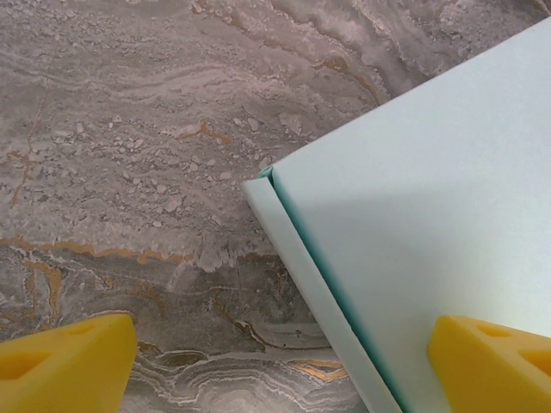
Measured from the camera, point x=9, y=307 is 0.12 meters away.
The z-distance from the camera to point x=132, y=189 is 0.13 meters.
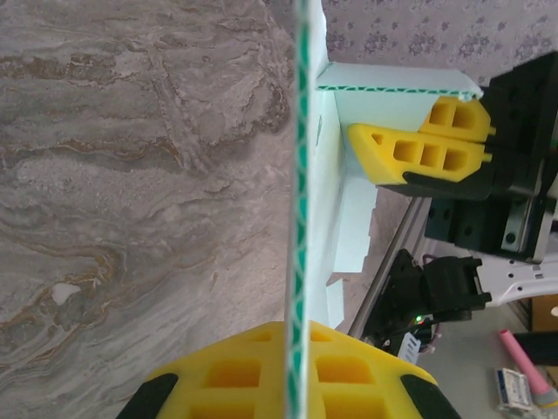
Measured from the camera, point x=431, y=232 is 0.22 meters away.
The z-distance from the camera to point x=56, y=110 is 0.36 meters.
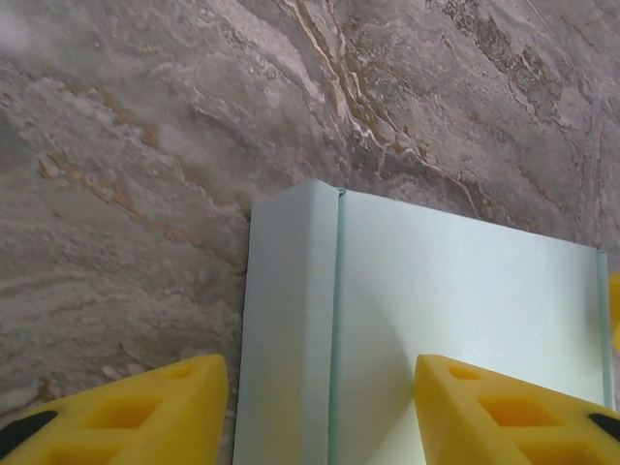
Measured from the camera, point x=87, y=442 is 0.06 meters away.
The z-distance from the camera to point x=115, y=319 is 0.10 meters.
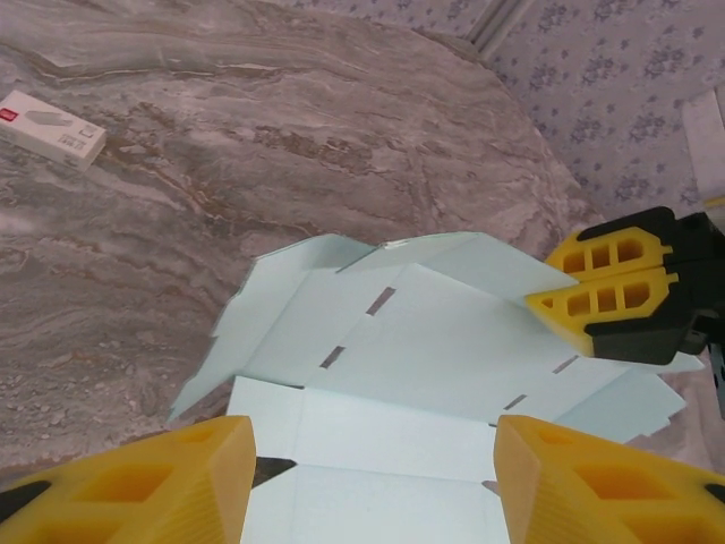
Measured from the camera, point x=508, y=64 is 0.77 meters away.
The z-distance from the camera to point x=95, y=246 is 0.27 meters.
